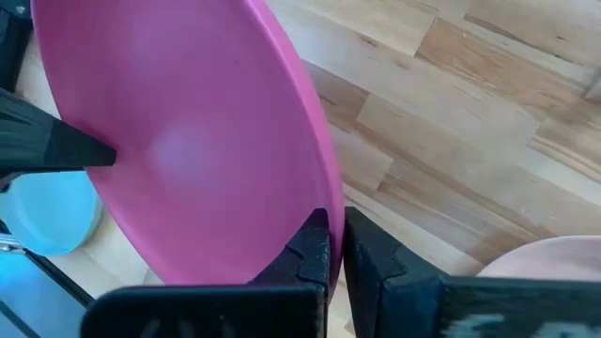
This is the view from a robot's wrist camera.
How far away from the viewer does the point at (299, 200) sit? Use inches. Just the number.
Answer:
4.8
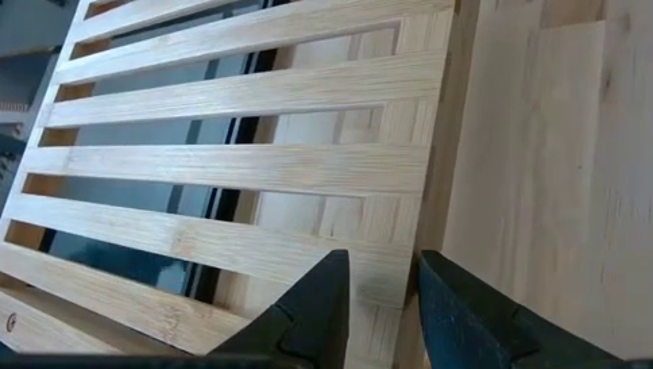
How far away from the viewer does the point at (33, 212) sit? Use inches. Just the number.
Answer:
8.8
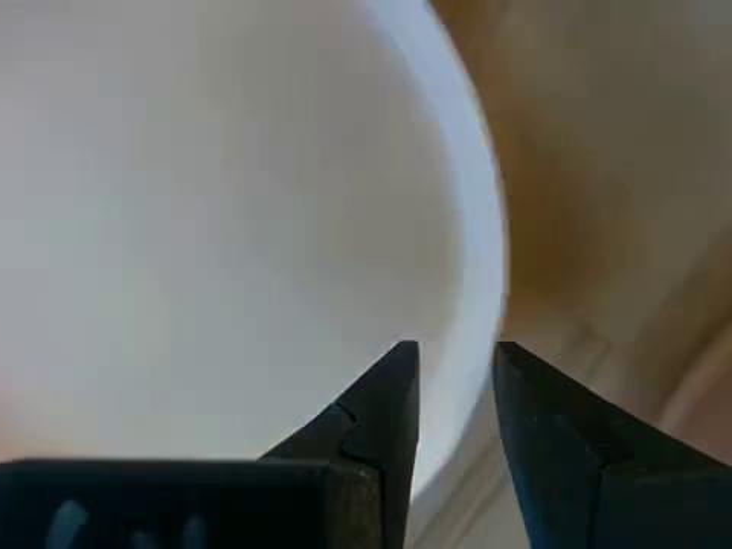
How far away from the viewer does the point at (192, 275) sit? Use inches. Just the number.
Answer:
5.9
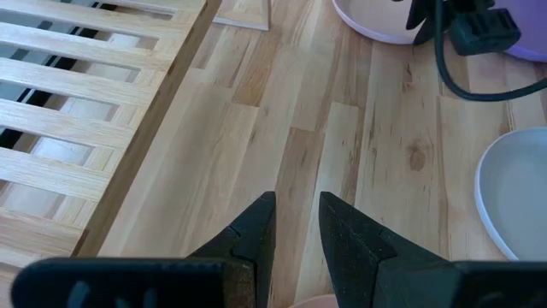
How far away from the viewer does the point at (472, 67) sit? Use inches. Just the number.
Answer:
15.2
